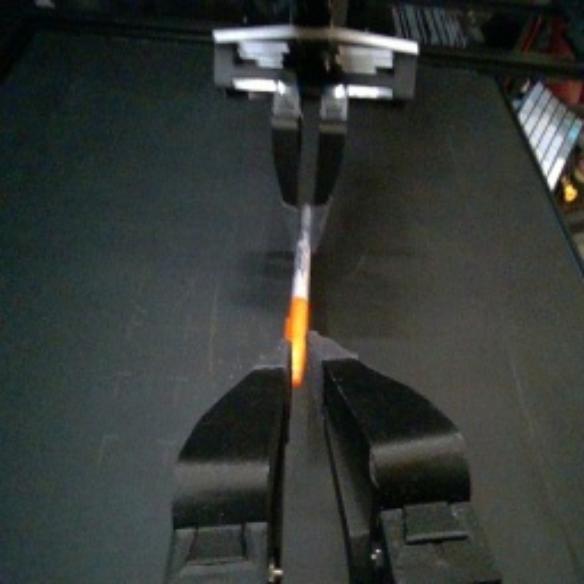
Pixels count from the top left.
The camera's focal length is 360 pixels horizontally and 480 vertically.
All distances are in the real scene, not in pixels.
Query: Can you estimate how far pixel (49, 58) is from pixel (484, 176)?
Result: about 54.6 centimeters
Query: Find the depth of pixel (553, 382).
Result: about 31.4 centimeters
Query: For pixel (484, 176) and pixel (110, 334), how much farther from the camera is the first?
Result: about 10.9 centimeters
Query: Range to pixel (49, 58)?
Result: about 44.7 centimeters
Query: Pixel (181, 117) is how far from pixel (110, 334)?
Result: about 21.5 centimeters
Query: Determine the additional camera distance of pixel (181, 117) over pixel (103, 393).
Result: about 13.3 centimeters
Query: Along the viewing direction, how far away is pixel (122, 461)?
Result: about 26.5 centimeters
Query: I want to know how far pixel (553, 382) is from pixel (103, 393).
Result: about 38.4 centimeters
